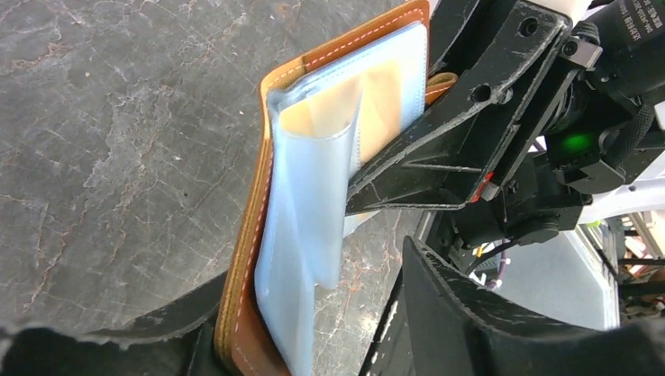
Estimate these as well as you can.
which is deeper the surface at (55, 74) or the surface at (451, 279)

Of the surface at (55, 74) and the surface at (451, 279), the more distant from the viewpoint is the surface at (55, 74).

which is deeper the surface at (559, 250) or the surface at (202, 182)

Of the surface at (559, 250) and the surface at (202, 182), the more distant from the viewpoint is the surface at (559, 250).

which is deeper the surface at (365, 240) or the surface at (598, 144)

Of the surface at (365, 240) and the surface at (598, 144), the more distant from the viewpoint is the surface at (365, 240).

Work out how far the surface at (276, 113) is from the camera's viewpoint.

In this image, the depth of the surface at (276, 113) is roughly 3.6 in.

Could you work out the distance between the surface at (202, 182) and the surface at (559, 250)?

Taking depth into account, the surface at (202, 182) and the surface at (559, 250) are 25.8 in apart.

